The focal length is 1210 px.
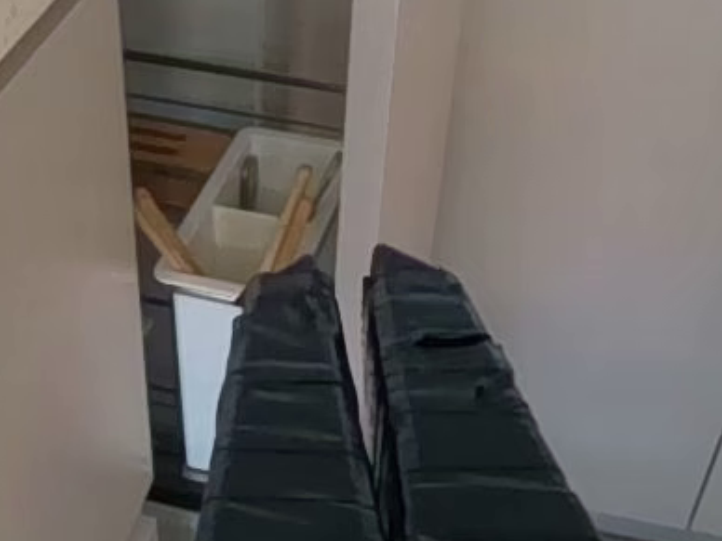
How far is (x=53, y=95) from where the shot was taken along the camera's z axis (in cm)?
45.8

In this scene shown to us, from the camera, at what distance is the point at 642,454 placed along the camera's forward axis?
3.573 ft

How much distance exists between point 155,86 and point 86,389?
305 millimetres

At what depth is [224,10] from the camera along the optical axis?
2.669ft

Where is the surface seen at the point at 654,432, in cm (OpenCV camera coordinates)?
(25.1, 14.2, 107.1)

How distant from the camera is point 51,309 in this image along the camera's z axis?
0.49 meters

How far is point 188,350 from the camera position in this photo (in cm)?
70.8

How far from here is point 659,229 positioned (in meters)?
0.95

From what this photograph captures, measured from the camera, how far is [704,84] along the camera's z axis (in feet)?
2.86

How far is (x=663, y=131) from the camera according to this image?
899 millimetres

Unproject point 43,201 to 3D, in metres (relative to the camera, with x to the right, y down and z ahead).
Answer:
(-0.124, -0.026, 0.464)

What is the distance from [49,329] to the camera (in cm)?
49.1

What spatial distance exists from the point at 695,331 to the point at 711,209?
119 millimetres

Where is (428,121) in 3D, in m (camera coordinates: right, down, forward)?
(0.038, -0.087, 0.732)
